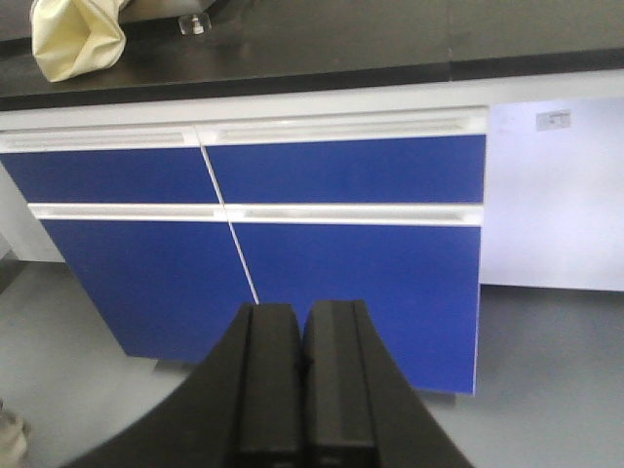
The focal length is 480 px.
Q1. What distance separates pixel (174, 235) from the camera? I need it in inches.
A1. 33.5 inches.

Q2. How far is pixel (473, 79) from where the picture was taken? I need it in inches.
A2. 21.2 inches.

Q3. Report the depth value at pixel (191, 344). I need it in inches.
A3. 41.9 inches.

